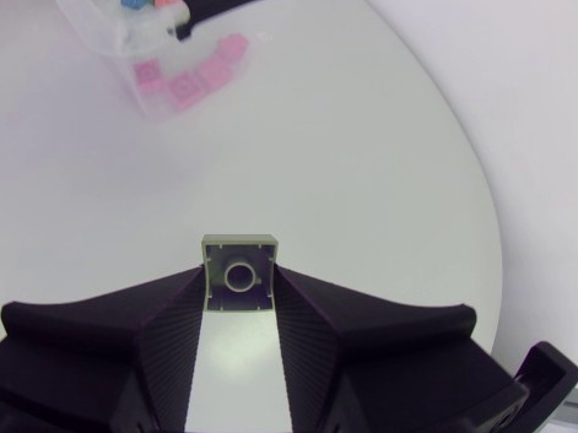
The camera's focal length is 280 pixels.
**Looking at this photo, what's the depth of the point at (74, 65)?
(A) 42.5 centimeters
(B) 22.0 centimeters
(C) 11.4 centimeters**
B

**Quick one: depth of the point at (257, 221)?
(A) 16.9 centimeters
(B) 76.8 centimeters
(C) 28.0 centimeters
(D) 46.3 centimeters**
C

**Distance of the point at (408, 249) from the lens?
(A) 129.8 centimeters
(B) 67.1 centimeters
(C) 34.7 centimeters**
C

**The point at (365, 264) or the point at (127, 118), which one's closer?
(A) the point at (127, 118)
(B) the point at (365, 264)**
A

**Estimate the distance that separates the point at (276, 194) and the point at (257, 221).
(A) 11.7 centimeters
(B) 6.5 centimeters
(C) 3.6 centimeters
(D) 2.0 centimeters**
C

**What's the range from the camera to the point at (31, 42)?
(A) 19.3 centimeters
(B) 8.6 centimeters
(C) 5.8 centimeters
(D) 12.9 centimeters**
A

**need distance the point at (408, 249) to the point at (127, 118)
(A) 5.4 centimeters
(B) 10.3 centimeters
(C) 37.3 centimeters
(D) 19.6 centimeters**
C

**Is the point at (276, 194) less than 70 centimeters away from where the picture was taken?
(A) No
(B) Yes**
B

